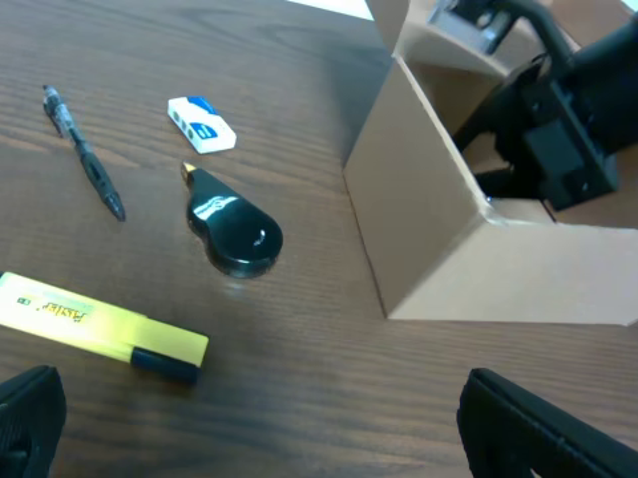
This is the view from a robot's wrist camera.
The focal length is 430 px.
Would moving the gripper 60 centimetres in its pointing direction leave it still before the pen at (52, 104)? no
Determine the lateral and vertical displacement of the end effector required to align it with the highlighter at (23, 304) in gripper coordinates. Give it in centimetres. It's 11.3 centimetres to the left and 4.7 centimetres down in the gripper's frame.
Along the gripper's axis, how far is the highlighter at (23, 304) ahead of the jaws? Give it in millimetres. It's 101 millimetres.
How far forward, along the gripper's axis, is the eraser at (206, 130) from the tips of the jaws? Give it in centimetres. 24.7 centimetres.
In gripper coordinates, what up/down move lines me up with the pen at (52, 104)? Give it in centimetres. The up/down offset of the pen at (52, 104) from the tool axis, in the gripper's frame, is 2.4 centimetres up.
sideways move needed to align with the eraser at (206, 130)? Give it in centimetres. Just about 3.8 centimetres to the left.
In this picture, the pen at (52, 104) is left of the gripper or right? Going by the photo, left.
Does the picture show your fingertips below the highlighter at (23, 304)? Yes.
